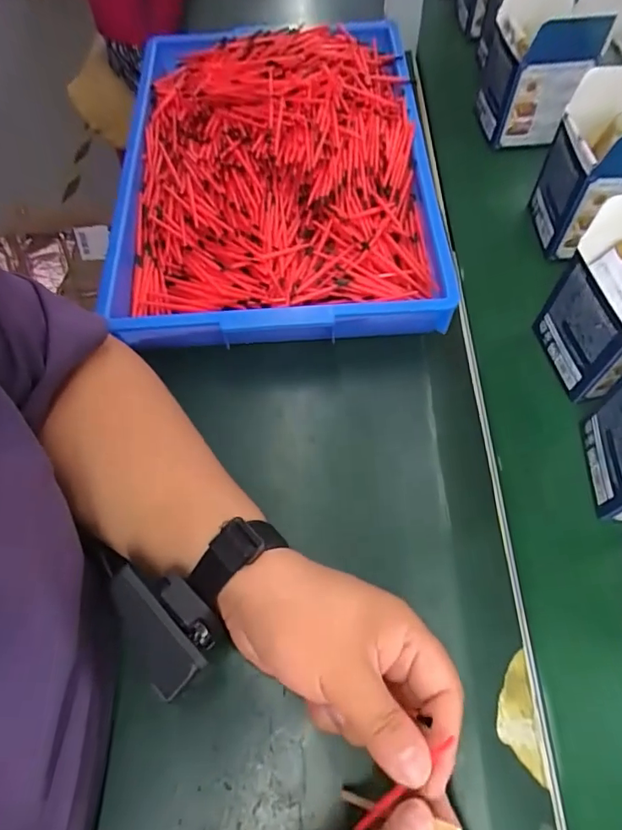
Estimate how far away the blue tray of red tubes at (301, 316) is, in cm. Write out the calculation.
Opposite edges: (98, 286), (459, 286)
True size: about 34.4 cm
Size in pixels = 459 - 98 = 361 px
Focal length: about 520 px
Depth = focal length * true size / size in pixels = 520 * 34.4 / 361 = 49.6 cm
